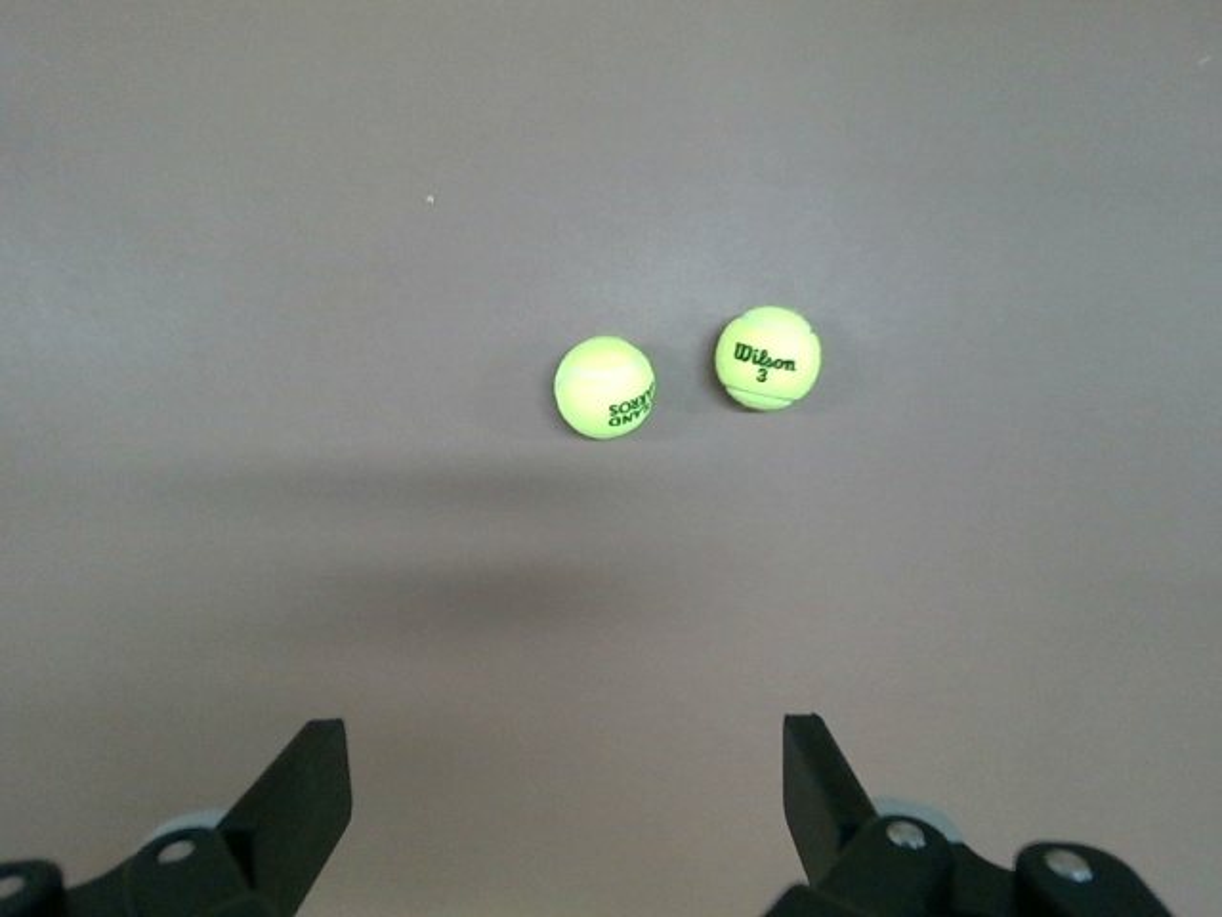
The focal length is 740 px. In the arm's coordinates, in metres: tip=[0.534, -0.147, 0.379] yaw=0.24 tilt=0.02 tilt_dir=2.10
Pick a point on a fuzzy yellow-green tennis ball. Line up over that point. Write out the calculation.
Fuzzy yellow-green tennis ball: pixel (604, 377)
Going straight down, the gripper lands at: (598, 494)
Error right in the picture: about 0.005 m
Error up in the picture: about 0.083 m
Picture right, in the arm's axes = (cos(yaw), sin(yaw)) = (cos(0.24), sin(0.24)) = (0.971, 0.238)
Picture up, in the arm's axes = (-sin(yaw), cos(yaw)) = (-0.238, 0.971)
Move = error right * picture right + error up * picture up = 0.005 * (0.971, 0.238) + 0.083 * (-0.238, 0.971) = (-0.015, 0.082) m
New position = tip + move = (0.534, -0.147) + (-0.015, 0.082) = (0.519, -0.065) m
Distance to move = sqrt((-0.015)^2 + 0.082^2) = 0.083 m
Lined up before the move (within 0.02 m)? 0.083 >= 0.02, so no
